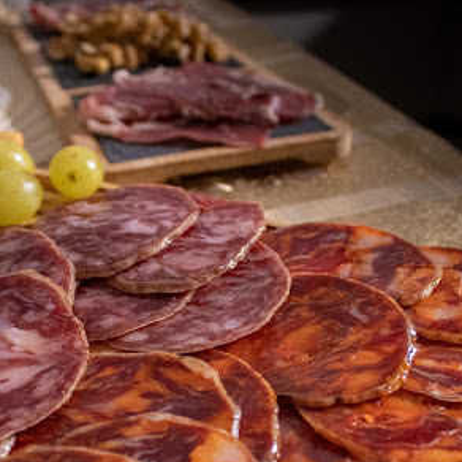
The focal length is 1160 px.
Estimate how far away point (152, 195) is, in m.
0.398
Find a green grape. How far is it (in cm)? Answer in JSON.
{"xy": [8, 196], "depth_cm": 39.8}
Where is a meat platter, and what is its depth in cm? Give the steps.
Location: (173, 152)
Edge pixels: (43, 92), (344, 155)
Span in pixels = √((344 − 43)² + (155 − 92)²) = 308 px
Actual span ≈ 13.2 cm
Distance from the camera = focal length × actual span ÷ span in pixels = 1160 × 13.2 ÷ 308 = 49.7 cm
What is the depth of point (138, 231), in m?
0.376
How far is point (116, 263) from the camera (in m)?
0.361
